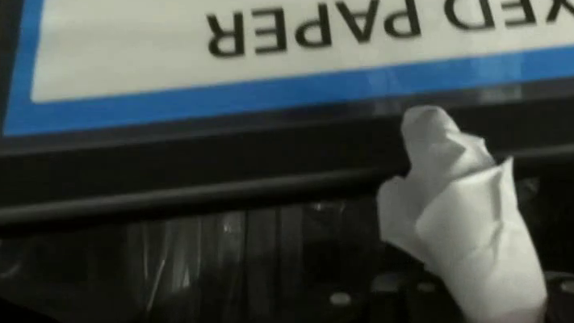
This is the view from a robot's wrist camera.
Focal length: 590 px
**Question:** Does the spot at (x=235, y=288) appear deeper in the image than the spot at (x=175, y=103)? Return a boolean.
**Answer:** true

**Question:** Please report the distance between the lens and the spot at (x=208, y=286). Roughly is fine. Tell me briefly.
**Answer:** Approximately 507 millimeters.

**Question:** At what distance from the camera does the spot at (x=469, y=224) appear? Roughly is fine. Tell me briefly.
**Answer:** About 131 millimeters from the camera.

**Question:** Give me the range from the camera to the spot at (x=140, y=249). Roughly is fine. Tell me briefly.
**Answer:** Close to 427 millimeters.

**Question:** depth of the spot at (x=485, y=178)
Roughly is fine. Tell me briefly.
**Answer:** Somewhere near 136 millimeters.

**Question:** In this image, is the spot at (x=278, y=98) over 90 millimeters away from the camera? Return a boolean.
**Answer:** true

